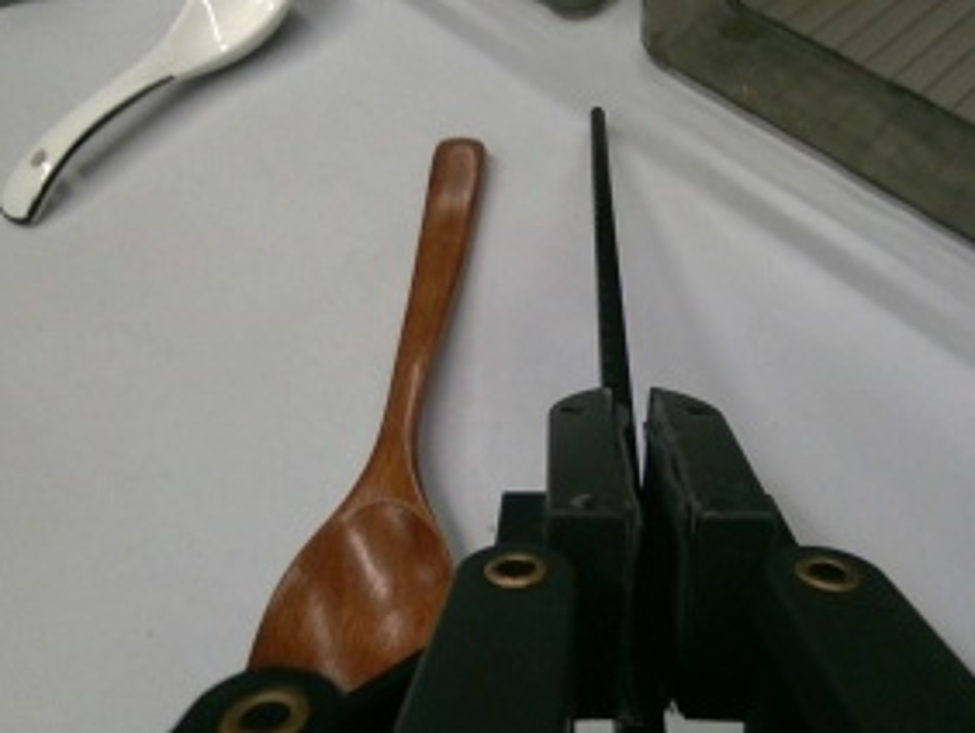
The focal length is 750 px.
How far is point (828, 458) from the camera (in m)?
0.164
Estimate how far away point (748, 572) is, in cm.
7.4
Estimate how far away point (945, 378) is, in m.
0.171
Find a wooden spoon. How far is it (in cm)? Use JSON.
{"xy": [357, 599], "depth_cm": 14.9}
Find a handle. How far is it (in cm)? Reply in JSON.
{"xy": [25, 188], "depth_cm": 23.0}
